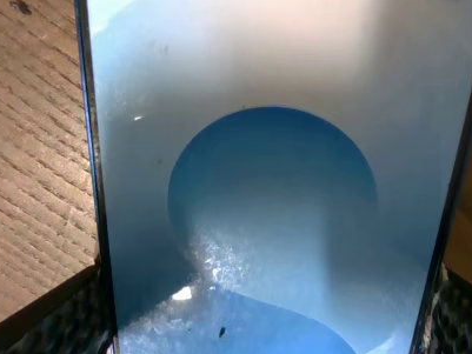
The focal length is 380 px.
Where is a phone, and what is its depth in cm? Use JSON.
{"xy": [286, 60], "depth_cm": 7.3}
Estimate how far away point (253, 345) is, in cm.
9.3
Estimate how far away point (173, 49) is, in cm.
7.4
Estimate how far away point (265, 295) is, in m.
0.088
